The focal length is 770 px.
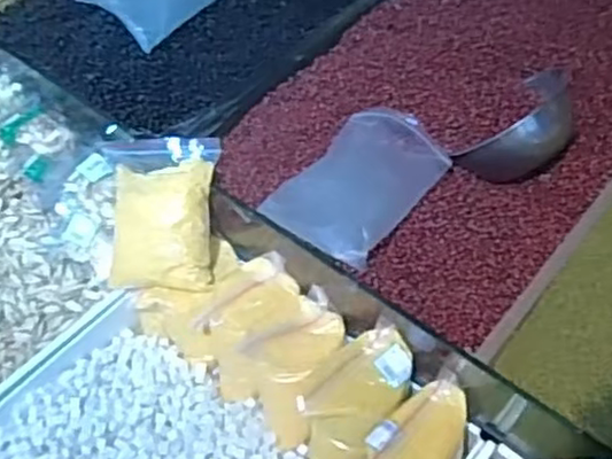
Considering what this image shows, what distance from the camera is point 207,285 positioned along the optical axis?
84.6cm

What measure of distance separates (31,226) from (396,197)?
1.525 feet

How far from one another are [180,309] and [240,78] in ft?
1.013

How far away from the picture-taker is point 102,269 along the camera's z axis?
3.001 ft

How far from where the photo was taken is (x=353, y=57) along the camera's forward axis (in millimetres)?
989

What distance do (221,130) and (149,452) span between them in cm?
38.0

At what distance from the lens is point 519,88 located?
916mm

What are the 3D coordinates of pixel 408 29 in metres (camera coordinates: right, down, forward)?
(0.135, -0.265, 1.017)

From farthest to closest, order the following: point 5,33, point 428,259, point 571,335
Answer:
1. point 5,33
2. point 428,259
3. point 571,335

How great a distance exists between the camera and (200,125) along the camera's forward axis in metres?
0.917

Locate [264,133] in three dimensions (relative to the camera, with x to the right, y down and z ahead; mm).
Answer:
(-50, -116, 930)

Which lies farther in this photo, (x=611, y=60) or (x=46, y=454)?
(x=611, y=60)

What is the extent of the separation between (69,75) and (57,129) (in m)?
0.072

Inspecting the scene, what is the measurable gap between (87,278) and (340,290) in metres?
0.311

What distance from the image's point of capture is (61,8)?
1028 mm

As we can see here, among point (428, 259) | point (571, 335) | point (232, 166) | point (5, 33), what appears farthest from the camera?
point (5, 33)

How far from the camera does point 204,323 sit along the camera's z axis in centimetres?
83.1

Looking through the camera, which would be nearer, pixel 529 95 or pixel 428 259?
pixel 428 259

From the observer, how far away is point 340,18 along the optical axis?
1.035 metres

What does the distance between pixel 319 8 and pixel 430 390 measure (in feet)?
1.792

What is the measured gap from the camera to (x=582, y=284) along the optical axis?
0.756 meters

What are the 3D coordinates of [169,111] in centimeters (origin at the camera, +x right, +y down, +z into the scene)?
(-16.4, -14.1, 92.2)

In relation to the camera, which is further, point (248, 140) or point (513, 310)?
point (248, 140)
